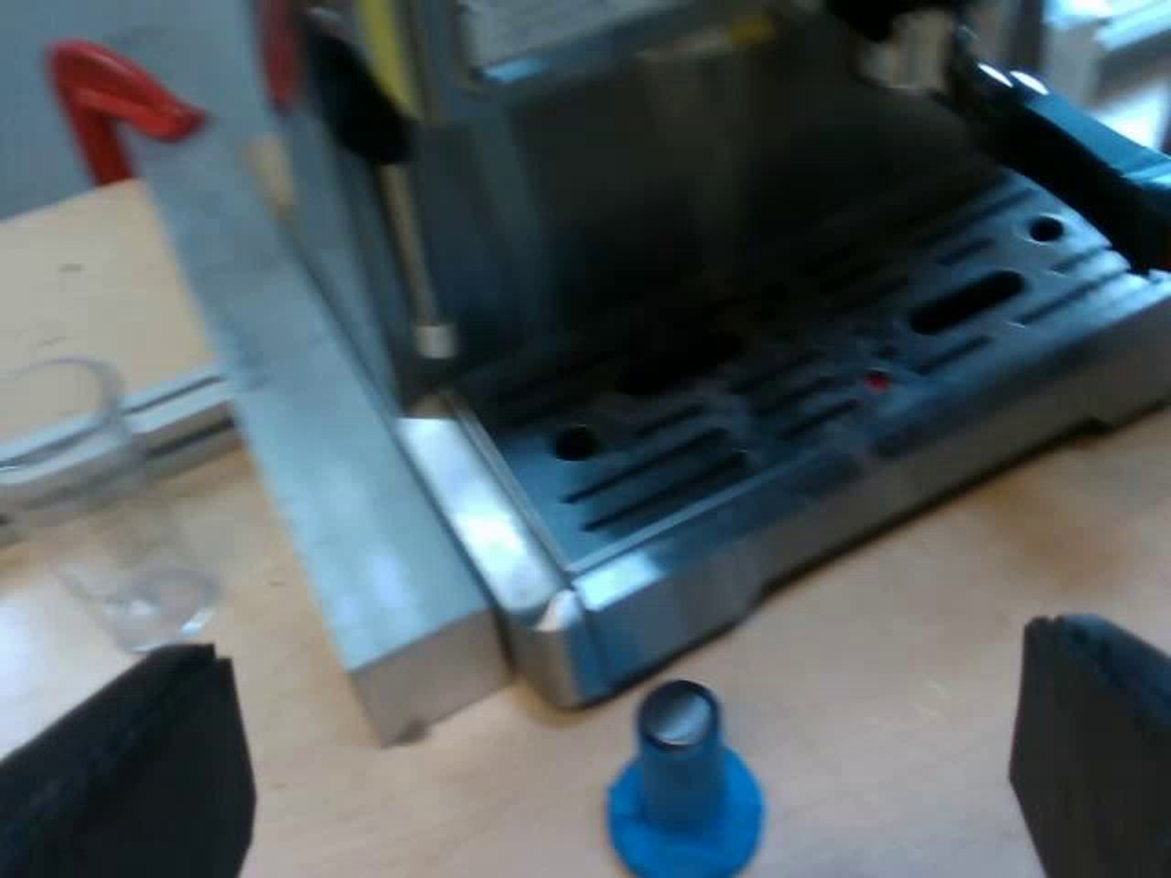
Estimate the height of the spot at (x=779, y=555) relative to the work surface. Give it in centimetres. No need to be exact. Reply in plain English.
Relative to the work surface, the height of the spot at (x=779, y=555) is 4 centimeters.

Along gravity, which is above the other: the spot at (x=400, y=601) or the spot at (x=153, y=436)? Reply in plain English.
Of the spot at (x=400, y=601) and the spot at (x=153, y=436), the spot at (x=400, y=601) is higher.

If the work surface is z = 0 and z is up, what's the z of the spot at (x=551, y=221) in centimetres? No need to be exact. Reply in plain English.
Measured up from the work surface, the spot at (x=551, y=221) is at 11 centimeters.

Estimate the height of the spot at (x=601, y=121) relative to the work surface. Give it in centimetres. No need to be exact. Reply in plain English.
Measured up from the work surface, the spot at (x=601, y=121) is at 14 centimeters.

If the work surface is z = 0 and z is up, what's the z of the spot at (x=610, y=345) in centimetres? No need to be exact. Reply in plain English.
Relative to the work surface, the height of the spot at (x=610, y=345) is 6 centimeters.

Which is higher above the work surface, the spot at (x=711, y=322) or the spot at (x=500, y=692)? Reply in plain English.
The one that's higher is the spot at (x=711, y=322).

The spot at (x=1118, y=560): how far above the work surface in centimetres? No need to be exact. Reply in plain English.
Relative to the work surface, the height of the spot at (x=1118, y=560) is 0 centimeters.

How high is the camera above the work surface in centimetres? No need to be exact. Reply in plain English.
The lens's height over the work surface is 35 centimeters.

